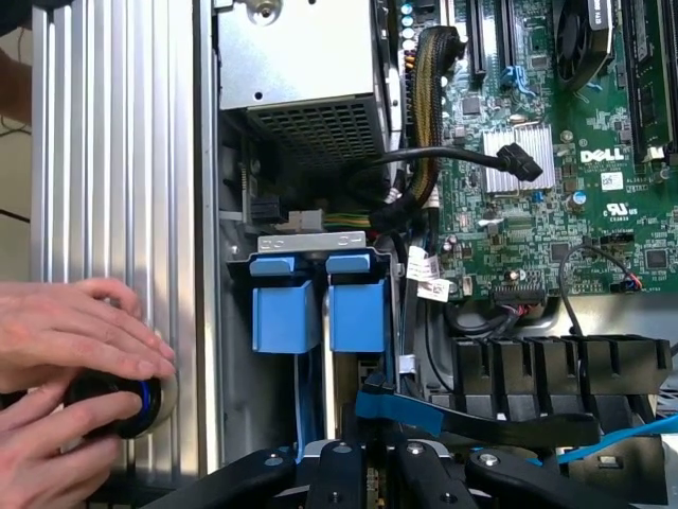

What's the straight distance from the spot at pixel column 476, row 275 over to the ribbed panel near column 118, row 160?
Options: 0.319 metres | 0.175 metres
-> 0.319 metres
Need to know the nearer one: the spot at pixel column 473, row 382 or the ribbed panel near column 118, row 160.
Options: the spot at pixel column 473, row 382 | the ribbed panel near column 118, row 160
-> the spot at pixel column 473, row 382
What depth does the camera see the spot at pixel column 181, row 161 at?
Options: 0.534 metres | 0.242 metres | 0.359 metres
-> 0.359 metres
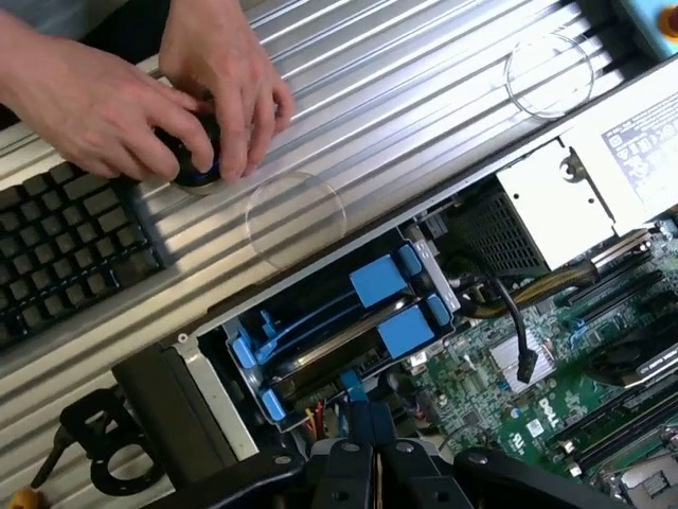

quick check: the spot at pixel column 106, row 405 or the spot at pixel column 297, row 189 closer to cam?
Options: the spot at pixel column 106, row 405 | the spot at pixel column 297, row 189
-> the spot at pixel column 106, row 405
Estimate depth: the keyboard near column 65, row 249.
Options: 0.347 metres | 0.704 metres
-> 0.347 metres
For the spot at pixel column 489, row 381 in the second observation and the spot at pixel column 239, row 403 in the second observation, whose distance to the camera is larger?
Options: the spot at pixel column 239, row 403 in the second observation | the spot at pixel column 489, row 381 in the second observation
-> the spot at pixel column 489, row 381 in the second observation
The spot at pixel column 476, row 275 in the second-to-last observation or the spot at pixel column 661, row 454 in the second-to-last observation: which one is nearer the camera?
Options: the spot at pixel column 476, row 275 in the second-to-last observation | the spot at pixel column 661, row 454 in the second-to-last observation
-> the spot at pixel column 661, row 454 in the second-to-last observation
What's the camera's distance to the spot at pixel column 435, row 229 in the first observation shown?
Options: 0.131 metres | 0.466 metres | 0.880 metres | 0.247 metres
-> 0.247 metres
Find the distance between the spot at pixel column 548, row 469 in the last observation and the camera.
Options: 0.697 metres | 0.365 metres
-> 0.365 metres
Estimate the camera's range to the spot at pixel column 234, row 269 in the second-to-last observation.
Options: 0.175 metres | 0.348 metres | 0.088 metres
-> 0.175 metres
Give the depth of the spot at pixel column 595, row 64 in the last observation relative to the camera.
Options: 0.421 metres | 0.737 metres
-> 0.421 metres
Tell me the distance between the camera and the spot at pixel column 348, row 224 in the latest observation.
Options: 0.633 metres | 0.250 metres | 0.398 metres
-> 0.398 metres
